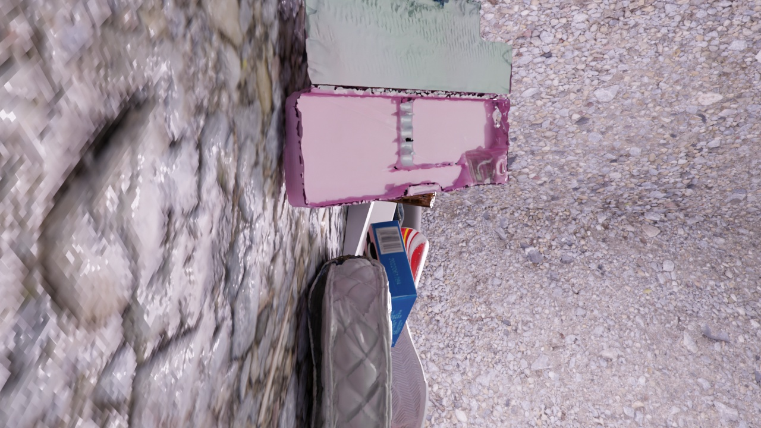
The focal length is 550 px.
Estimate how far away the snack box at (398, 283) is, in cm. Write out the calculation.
Edges: (371, 224), (398, 337)
True size: about 12.7 cm
Apparent size = sqrt((398 - 371)^2 + (337 - 224)^2) = 116 px
Depth = focal length * true size / apparent size = 550 * 12.7 / 116 = 60.2 cm
